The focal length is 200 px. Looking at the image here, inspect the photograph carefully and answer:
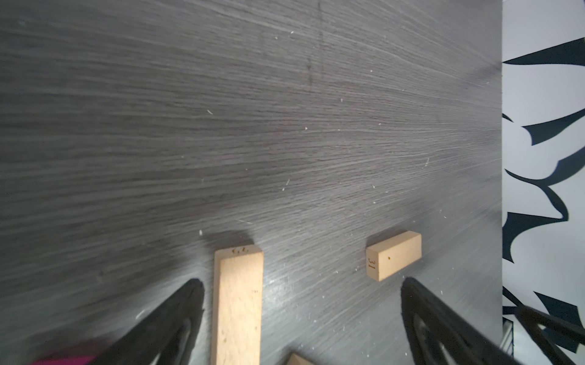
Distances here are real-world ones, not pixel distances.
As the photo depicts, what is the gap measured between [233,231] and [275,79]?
0.096 m

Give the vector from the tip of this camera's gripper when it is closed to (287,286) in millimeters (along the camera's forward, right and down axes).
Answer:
(52, -8, 24)

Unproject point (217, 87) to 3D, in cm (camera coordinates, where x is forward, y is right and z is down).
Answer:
(11.7, -4.7, -4.7)

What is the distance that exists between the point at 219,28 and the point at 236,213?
0.101 m

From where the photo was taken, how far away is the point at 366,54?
7.44 inches

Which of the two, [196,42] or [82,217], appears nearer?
[82,217]

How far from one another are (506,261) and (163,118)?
73.5 centimetres

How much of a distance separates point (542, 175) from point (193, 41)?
2.202 feet

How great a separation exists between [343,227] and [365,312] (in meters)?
0.086

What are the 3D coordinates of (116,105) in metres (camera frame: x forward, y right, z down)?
(0.093, -0.084, -0.029)

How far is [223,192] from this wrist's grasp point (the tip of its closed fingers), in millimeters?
65

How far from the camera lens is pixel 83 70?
0.285ft

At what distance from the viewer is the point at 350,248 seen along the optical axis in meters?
0.181

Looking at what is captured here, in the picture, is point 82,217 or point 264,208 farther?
point 264,208

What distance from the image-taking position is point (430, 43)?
0.256m

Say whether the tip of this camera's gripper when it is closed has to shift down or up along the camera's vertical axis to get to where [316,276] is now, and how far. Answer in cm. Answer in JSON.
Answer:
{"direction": "down", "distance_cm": 2.4}

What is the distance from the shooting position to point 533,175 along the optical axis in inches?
17.72

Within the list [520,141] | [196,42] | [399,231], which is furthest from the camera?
[520,141]

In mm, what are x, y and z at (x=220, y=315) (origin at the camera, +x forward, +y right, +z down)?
(109, -43, 71)

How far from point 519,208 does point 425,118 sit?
441mm

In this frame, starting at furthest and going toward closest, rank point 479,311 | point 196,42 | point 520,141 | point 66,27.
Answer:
point 520,141
point 479,311
point 196,42
point 66,27

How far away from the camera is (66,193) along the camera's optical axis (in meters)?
0.085

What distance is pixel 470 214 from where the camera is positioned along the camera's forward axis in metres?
0.343

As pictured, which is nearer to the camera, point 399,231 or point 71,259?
point 71,259

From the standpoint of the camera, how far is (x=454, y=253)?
30.9 centimetres

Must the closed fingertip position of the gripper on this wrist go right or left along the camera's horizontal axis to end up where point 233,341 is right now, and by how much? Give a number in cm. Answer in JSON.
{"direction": "left", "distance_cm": 3.6}

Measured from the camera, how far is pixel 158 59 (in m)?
0.101
